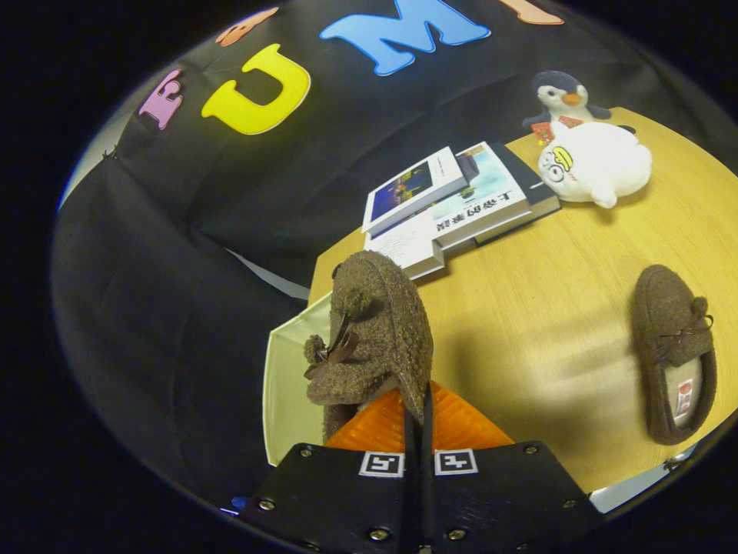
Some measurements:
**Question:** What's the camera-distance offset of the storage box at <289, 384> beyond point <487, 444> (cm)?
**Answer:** About 27.5 centimetres.

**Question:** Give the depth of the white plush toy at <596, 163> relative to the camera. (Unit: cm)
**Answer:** I'd estimate 20.2 centimetres.

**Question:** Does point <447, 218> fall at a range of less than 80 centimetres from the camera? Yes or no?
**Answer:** Yes

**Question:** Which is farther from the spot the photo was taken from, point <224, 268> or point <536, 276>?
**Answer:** Looks like point <224, 268>.

